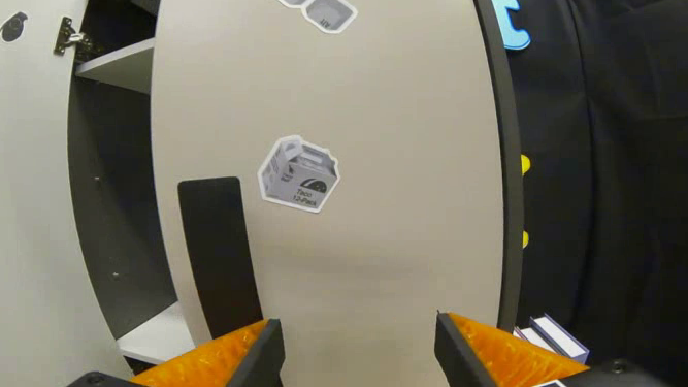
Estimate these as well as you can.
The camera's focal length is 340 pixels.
<question>Depth of the spot at pixel (468, 280) from the viewer?</question>
<answer>27.0 centimetres</answer>
<question>For this image, determine the depth of the spot at pixel (119, 104).</question>
<answer>41.7 centimetres</answer>
<question>Straight-line distance, the spot at pixel (287, 247) to the spot at pixel (355, 27)?</question>
<answer>21.9 centimetres</answer>
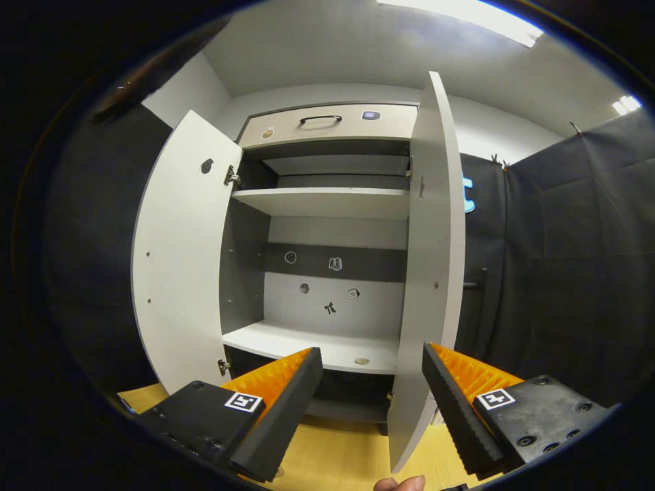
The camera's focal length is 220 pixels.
<question>Depth of the spot at pixel (327, 273) from the viewer?</question>
<answer>75.6 centimetres</answer>
<question>For this image, determine the depth of the spot at pixel (471, 231).</question>
<answer>94.7 centimetres</answer>
<question>Straight-line distance, the spot at pixel (338, 231) to the spot at pixel (471, 231)?</question>
<answer>71.8 centimetres</answer>
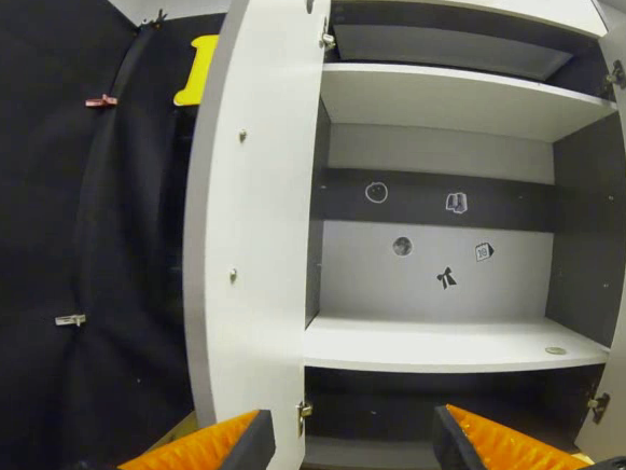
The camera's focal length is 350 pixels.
<question>Depth of the spot at pixel (105, 287) from the viewer?</question>
<answer>87.4 centimetres</answer>
<question>For this image, determine the depth of the spot at pixel (310, 86).</question>
<answer>41.4 centimetres</answer>
<question>Straight-line distance, the spot at pixel (105, 287) to the spot at pixel (63, 185)?</question>
<answer>35.4 centimetres</answer>
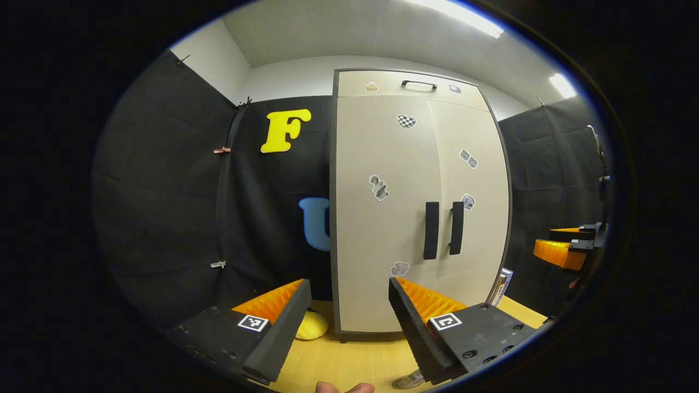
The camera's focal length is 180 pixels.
<question>Depth of the spot at pixel (315, 261) from the viewer?</question>
<answer>88.1 centimetres</answer>
<question>For this image, determine the depth of the spot at pixel (343, 118).</question>
<answer>44.1 centimetres</answer>
<question>Straight-line distance, the spot at pixel (398, 245) to the spot at pixel (495, 197)?</question>
<answer>34.7 centimetres</answer>
